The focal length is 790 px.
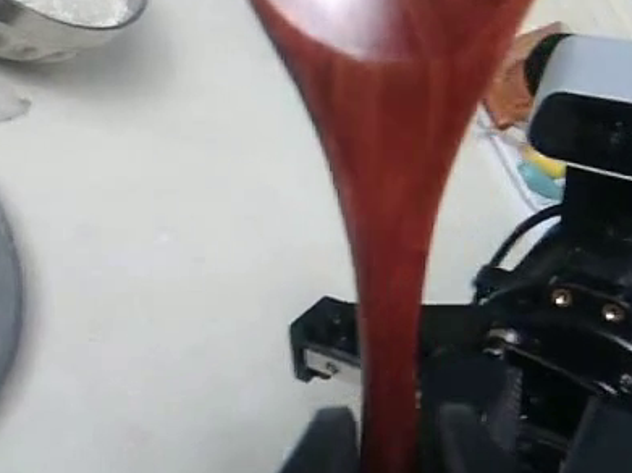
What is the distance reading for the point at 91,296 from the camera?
0.401m

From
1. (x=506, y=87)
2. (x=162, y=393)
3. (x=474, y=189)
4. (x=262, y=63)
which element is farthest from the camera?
(x=506, y=87)

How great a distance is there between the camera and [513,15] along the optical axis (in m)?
0.082

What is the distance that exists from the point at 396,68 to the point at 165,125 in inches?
17.47

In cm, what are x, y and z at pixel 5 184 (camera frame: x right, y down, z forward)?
(-14.7, -2.4, 39.7)

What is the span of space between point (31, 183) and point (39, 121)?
41 millimetres

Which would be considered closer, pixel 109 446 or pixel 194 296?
pixel 109 446

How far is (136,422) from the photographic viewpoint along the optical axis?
381 millimetres

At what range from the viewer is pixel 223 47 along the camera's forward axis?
24.07 inches

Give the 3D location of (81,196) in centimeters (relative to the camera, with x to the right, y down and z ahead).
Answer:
(-12.1, -2.1, 42.9)

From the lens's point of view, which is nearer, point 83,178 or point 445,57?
point 445,57

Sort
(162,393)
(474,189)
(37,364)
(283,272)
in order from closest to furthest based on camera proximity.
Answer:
(37,364), (162,393), (283,272), (474,189)

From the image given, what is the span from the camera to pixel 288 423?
0.454 metres

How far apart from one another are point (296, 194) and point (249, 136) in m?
0.053

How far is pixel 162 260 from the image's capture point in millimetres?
447

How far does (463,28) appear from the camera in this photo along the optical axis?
82 millimetres

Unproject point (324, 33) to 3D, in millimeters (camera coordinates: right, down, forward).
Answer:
(1, -21, 82)

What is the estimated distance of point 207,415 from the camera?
0.414m

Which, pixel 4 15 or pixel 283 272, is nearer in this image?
pixel 4 15

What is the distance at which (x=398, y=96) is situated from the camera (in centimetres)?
8.3

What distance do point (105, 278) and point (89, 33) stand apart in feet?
0.397

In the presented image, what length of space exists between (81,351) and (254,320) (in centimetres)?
12.1

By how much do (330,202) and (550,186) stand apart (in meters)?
0.555
